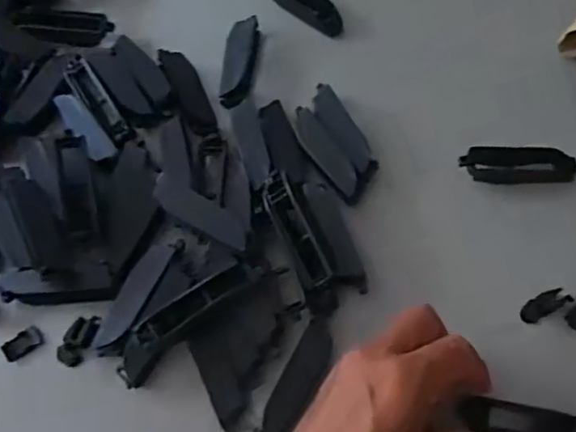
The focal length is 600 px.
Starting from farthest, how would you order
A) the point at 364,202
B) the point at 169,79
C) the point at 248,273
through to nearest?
the point at 169,79 → the point at 364,202 → the point at 248,273

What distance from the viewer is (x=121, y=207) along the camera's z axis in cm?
36.7

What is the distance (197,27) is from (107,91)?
3.24 inches

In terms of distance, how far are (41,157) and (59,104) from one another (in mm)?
44

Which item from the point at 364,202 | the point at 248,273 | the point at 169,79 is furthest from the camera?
the point at 169,79

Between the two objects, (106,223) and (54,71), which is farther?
(54,71)

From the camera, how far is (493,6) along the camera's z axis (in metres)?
0.442

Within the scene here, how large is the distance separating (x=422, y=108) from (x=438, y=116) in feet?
0.041

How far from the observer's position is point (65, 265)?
340 mm

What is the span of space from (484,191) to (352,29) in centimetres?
15.8

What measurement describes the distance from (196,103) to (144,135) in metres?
0.041

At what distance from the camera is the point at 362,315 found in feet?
1.121

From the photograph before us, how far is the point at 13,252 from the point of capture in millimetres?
360

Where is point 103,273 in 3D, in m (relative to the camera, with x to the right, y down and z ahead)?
(-0.107, 0.034, 0.354)

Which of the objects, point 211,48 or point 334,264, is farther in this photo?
point 211,48

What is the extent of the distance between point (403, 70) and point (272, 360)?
23.3 centimetres

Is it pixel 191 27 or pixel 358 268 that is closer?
pixel 358 268

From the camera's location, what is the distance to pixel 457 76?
42.9cm

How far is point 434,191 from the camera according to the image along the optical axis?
0.376 m

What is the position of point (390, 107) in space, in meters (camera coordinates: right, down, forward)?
(0.072, -0.077, 0.419)

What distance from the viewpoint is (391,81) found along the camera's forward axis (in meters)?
0.429

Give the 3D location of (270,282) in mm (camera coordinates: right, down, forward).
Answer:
(-10, 37, 334)

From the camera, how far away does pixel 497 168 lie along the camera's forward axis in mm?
368
